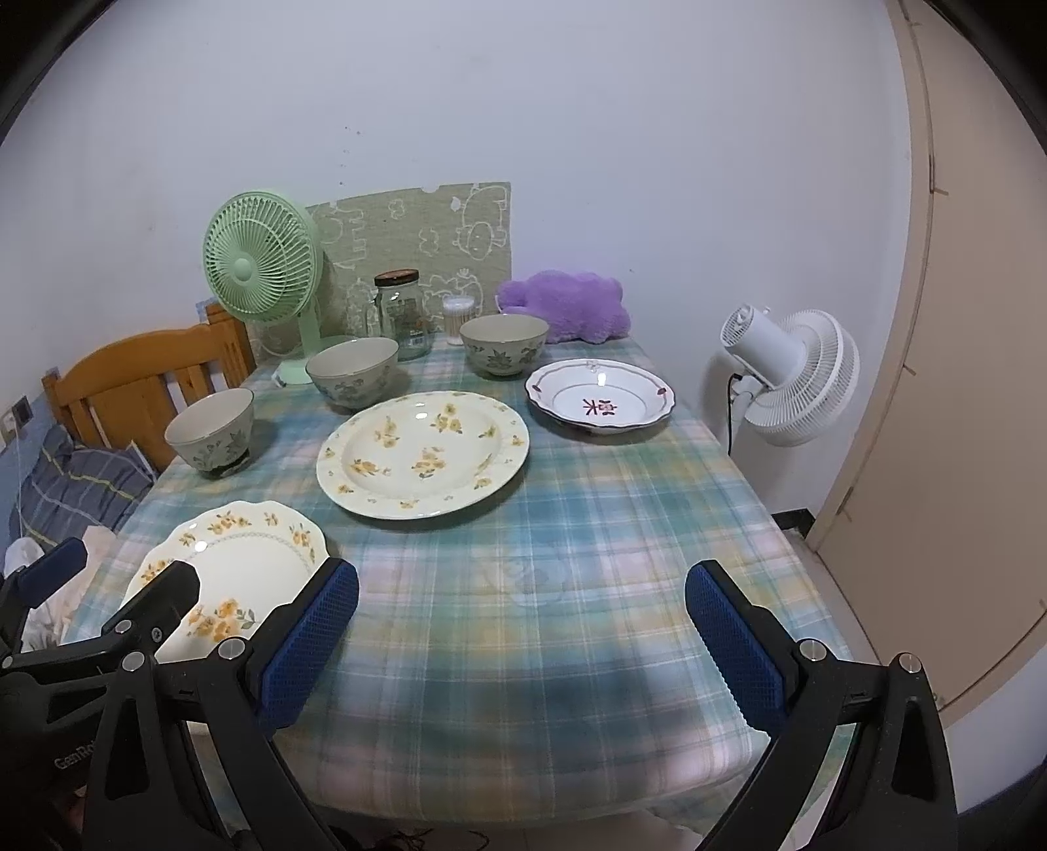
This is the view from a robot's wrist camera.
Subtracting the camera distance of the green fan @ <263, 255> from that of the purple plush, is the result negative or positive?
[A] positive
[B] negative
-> A
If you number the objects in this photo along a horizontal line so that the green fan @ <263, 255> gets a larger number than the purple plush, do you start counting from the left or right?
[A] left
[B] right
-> B
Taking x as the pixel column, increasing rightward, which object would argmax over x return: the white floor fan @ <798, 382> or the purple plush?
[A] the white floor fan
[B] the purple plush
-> A
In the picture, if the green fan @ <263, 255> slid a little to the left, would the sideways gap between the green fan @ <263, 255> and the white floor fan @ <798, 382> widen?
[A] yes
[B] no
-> A
